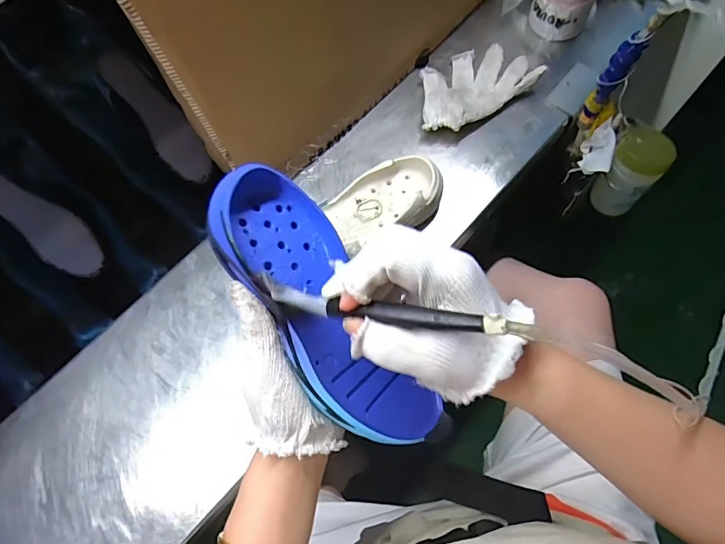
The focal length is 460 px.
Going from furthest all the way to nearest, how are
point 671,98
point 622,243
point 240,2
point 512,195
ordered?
point 512,195, point 622,243, point 671,98, point 240,2

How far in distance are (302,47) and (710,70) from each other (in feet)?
2.50

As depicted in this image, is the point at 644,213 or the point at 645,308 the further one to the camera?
the point at 645,308

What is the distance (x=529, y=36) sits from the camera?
693 mm

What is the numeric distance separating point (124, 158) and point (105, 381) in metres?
0.33

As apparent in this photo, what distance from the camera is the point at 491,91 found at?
624mm

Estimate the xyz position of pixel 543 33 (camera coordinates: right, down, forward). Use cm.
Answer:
(26.9, -35.4, 67.2)

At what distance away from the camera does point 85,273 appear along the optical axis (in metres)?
0.64

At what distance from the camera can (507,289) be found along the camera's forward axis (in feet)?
2.06

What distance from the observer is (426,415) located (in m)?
0.35

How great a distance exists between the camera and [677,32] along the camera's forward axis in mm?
804

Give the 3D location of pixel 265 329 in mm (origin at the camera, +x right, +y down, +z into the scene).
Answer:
(-65, 38, 315)

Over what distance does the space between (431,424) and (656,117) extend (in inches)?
37.44

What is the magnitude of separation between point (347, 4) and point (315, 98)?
0.11m

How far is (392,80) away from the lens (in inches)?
25.08

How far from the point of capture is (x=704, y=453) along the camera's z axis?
26.8cm

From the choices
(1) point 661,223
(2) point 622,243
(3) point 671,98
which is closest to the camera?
(3) point 671,98

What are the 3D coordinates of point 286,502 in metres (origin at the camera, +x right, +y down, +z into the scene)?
(-0.051, 0.155, 0.314)

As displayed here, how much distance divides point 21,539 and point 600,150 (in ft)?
2.73

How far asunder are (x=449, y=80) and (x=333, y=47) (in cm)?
18.6

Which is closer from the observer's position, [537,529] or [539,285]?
[537,529]

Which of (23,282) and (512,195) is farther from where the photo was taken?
(512,195)

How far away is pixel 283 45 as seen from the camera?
1.685 feet
